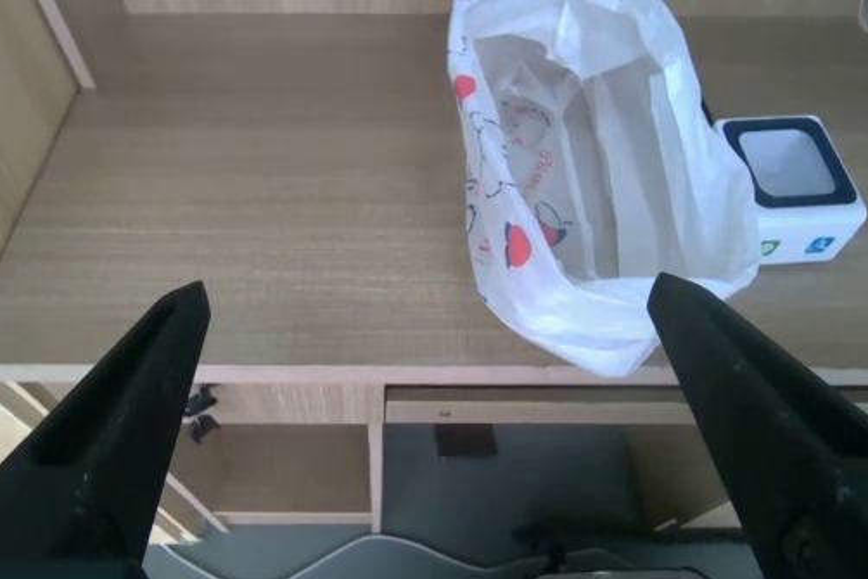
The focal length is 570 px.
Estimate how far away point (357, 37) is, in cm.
64.9
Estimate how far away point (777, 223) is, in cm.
44.3
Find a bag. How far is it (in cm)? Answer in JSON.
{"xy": [609, 187], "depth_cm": 49.7}
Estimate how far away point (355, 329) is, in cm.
43.4
